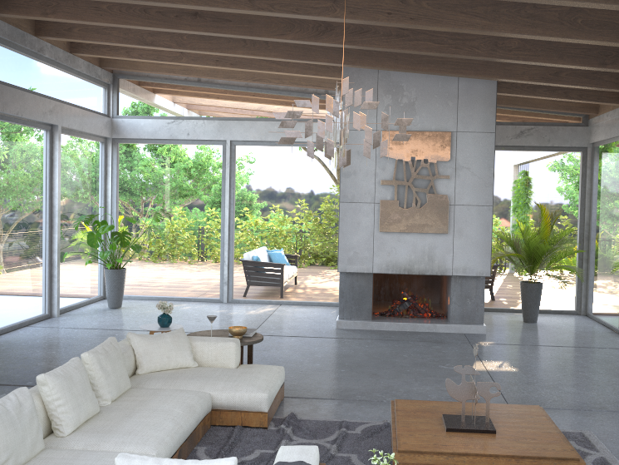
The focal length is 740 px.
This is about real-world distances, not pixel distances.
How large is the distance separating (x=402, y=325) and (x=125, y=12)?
522cm

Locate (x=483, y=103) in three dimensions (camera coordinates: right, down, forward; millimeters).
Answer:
(2305, -1701, 9671)

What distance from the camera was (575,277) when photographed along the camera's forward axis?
11.7 metres

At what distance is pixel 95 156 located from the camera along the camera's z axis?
11976mm

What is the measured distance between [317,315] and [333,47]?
13.2ft

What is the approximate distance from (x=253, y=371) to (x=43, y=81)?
5.98 metres

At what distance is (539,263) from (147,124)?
6641mm

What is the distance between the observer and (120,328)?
382 inches

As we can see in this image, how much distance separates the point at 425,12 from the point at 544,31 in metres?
1.10

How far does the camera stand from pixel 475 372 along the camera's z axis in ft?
14.9

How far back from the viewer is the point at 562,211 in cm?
1171

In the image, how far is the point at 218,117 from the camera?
1216 cm

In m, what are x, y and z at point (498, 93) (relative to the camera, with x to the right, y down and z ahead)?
(2.63, -1.92, 10.14)

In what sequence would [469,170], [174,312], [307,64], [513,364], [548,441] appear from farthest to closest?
1. [174,312]
2. [307,64]
3. [469,170]
4. [513,364]
5. [548,441]

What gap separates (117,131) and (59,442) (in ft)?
28.5

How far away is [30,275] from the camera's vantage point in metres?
9.90

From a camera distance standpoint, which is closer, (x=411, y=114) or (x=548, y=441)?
(x=548, y=441)

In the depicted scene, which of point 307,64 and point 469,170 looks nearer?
point 469,170

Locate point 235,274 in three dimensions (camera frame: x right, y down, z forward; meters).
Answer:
(-1.23, 0.69, 12.28)

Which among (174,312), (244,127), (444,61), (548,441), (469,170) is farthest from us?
(244,127)

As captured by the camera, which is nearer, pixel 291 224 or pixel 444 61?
pixel 444 61

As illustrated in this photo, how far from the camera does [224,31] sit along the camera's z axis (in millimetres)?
8168

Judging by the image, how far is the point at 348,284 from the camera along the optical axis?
10069 mm
